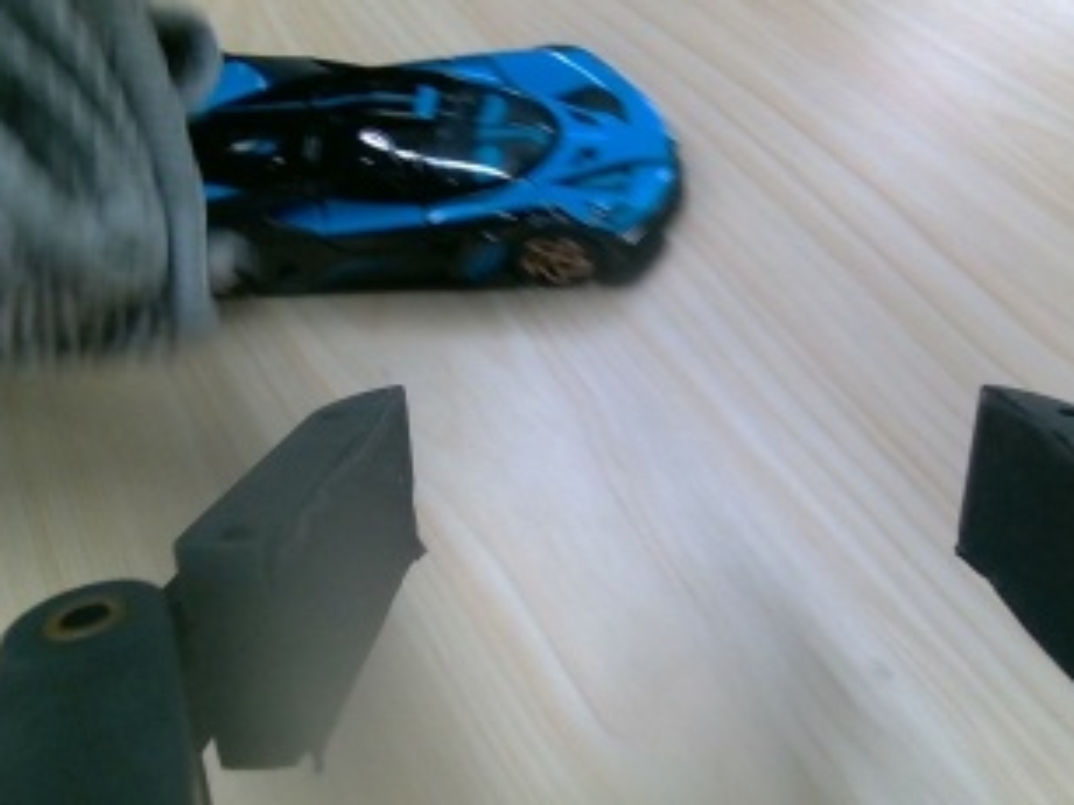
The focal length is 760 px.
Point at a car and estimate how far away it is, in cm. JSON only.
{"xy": [477, 169], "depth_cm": 18.6}
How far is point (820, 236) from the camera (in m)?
0.203
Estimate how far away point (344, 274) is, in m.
0.191
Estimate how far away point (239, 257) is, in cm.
18.7
